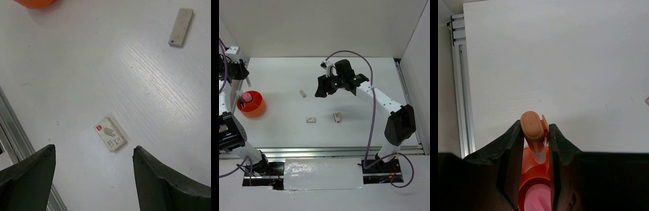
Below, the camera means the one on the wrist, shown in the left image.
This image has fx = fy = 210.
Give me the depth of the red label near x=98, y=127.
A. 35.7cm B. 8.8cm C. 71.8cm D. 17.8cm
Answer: A
